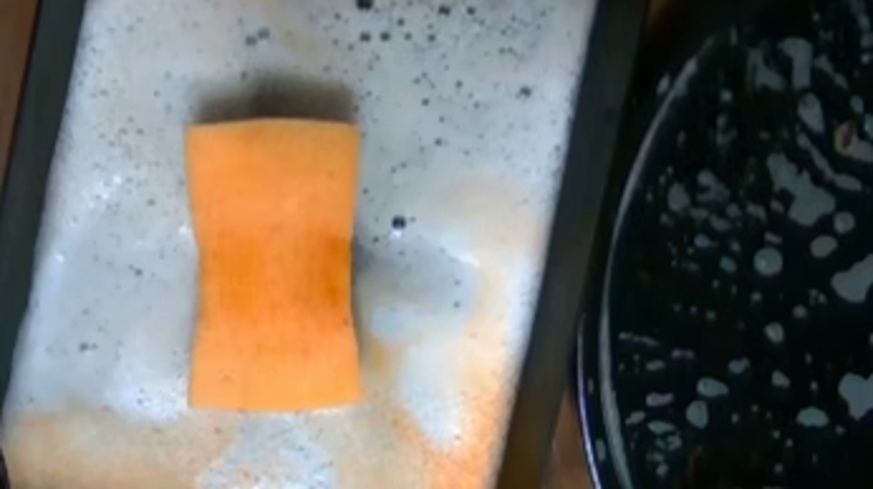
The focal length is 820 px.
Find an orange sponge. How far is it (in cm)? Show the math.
Location: (276, 263)
Endpoints: (270, 119), (273, 411)
Apparent size = √((273 − 270)² + (411 − 119)²) = 292 px
Actual size ≈ 9.5 cm
Depth = focal length × actual size ÷ apparent size = 820 × 9.5 ÷ 292 = 26.7 cm
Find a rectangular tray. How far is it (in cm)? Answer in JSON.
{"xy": [49, 197], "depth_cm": 27.8}
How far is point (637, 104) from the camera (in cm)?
29.6
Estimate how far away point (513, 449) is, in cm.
29.7
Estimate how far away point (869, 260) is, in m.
0.307
